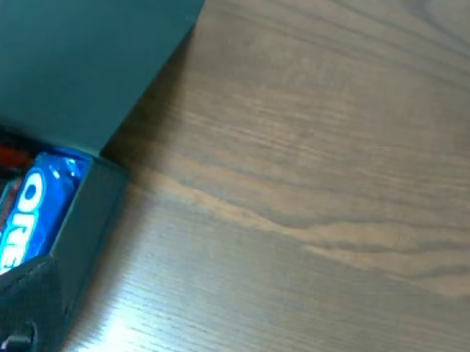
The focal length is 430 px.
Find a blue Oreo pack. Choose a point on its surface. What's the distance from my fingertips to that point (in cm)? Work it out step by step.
Where the fingertips would meet: at (266, 287), depth: about 9.5 cm
Blue Oreo pack: at (55, 172), depth: about 32.8 cm
Ahead = object depth - fingertip depth = 32.8 - 9.5 = 23.3 cm
Right of the fingertips: about -16.1 cm
Down from the fingertips: about -0.1 cm
Total distance = sqrt(ahead^2 + right^2 + down^2) = sqrt(23.3^2 + (-16.1)^2 + (-0.1)^2) = 28.3 cm
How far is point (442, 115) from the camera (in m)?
0.41
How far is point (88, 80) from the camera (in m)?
0.37
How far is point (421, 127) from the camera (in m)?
0.41
